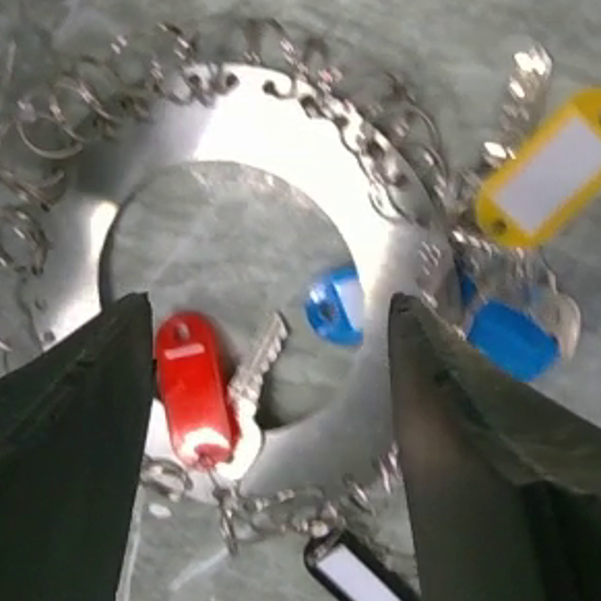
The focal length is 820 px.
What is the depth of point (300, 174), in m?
0.231
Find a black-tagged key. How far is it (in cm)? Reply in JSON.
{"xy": [348, 568], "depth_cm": 26.1}
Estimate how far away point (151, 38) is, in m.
0.234
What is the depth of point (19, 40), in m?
0.247
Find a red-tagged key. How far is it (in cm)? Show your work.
Position in the image: (191, 381)
Endpoints: (178, 315), (210, 464)
Size in the image = sqrt((210 - 178)**2 + (464 - 315)**2) = 152 px
Actual size ~ 4.8 cm
Depth = focal length * actual size / size in the image = 820 * 4.8 / 152 = 25.9 cm
